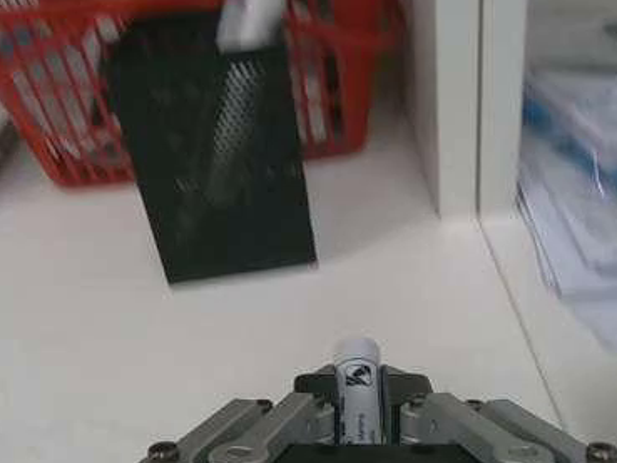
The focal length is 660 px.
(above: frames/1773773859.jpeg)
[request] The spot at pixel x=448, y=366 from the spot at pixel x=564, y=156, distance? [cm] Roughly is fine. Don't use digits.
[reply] fourteen centimetres
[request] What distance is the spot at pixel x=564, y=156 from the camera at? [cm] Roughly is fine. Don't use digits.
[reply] thirty-three centimetres
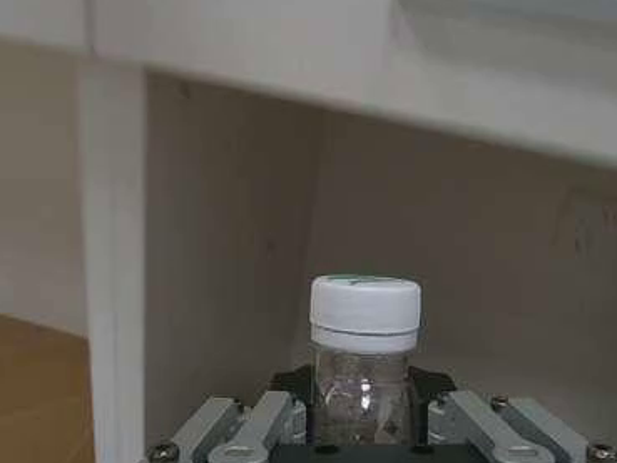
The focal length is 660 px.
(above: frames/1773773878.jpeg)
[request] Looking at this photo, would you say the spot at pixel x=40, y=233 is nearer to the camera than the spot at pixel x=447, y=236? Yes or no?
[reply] no
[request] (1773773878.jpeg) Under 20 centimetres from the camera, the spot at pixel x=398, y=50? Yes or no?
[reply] no
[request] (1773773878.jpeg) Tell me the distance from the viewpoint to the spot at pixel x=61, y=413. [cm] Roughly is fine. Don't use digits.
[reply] eighty-five centimetres
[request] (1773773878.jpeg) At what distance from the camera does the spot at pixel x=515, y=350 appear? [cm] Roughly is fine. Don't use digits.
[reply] seventy-nine centimetres
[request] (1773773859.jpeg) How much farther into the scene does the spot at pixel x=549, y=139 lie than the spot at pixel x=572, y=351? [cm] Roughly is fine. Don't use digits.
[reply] nine centimetres
